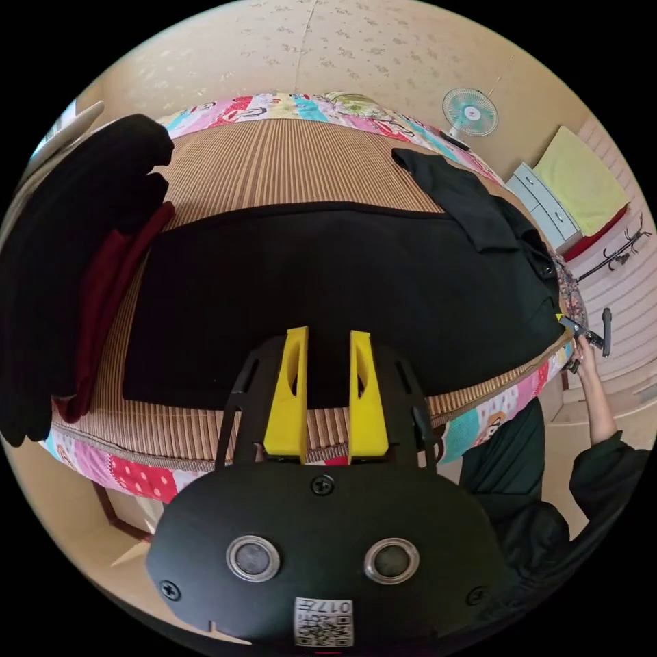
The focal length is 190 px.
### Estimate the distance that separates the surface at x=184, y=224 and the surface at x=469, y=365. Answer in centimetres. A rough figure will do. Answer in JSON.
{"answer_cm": 49}

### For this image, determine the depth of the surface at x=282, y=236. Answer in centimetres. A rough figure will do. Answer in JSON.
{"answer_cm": 25}

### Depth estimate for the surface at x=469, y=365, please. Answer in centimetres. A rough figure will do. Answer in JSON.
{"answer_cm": 24}

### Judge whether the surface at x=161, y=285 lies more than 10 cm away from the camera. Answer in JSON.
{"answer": true}

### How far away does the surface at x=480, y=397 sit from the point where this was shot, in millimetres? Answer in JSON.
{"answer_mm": 230}

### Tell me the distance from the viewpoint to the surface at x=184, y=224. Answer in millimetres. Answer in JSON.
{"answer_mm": 219}

